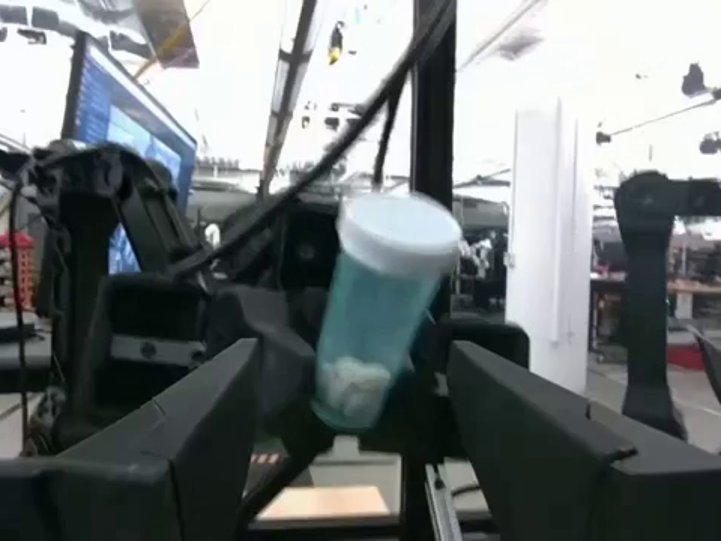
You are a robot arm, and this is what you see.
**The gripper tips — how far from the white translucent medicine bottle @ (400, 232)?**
30 mm

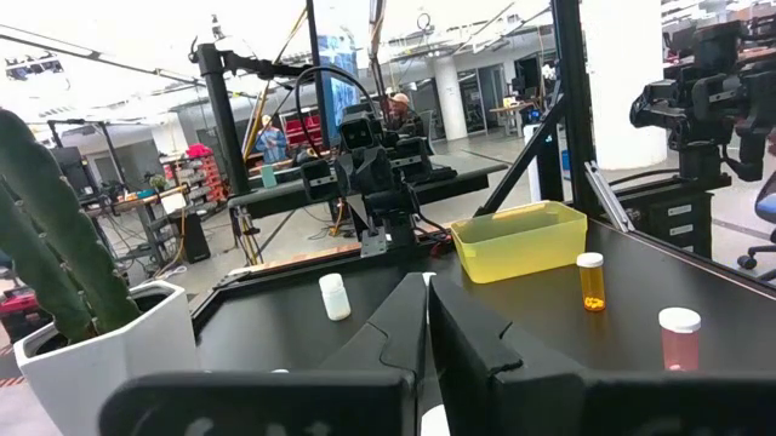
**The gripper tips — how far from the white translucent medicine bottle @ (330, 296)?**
353 mm

